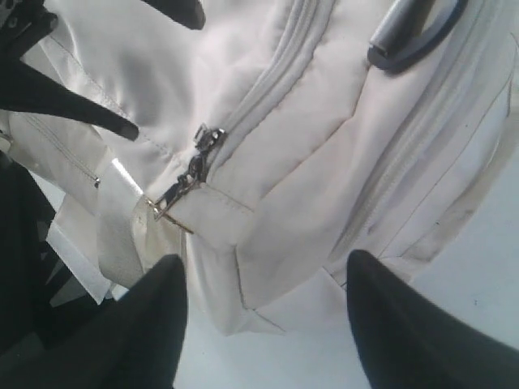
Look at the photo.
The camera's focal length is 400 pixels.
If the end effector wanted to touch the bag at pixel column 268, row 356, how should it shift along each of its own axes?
7 millimetres to the right, 167 millimetres down, 143 millimetres forward.

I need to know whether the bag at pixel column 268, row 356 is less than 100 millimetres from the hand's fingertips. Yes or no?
No.

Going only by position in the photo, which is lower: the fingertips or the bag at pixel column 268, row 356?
The bag at pixel column 268, row 356.

